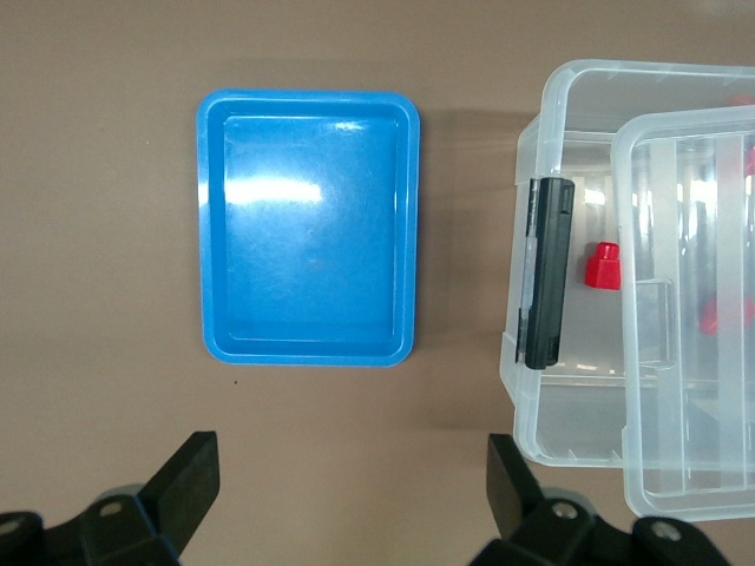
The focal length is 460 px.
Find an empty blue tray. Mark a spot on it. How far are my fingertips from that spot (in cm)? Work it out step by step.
Where the fingertips would meet: pixel (352, 460), depth ≈ 16.4 cm
Empty blue tray: pixel (309, 230), depth ≈ 58.3 cm
Forward = object depth − fingertip depth = 58.3 − 16.4 = 41.9 cm
Right of the fingertips ≈ -8.1 cm
Down from the fingertips ≈ -13.6 cm
Straight-line distance = √(forward² + right² + down²) = √(41.9² + (-8.1)² + (-13.6)²) = 44.8 cm
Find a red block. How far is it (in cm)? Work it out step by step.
Location: (605, 265)
Opposite edges: (602, 242), (602, 289)
Span in the image = 289 − 242 = 47 px
Actual span ≈ 5.9 cm
Depth = focal length × actual span ÷ span in the image = 460 × 5.9 ÷ 47 = 57.7 cm
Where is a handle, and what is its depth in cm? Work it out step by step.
Location: (545, 270)
Opposite edges: (536, 370), (553, 177)
Span in the image = √((553 − 536)² + (370 − 177)²) = 194 px
Actual span ≈ 17.9 cm
Depth = focal length × actual span ÷ span in the image = 460 × 17.9 ÷ 194 = 42.4 cm
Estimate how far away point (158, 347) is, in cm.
60.4
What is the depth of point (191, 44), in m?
0.55
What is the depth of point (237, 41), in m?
0.55
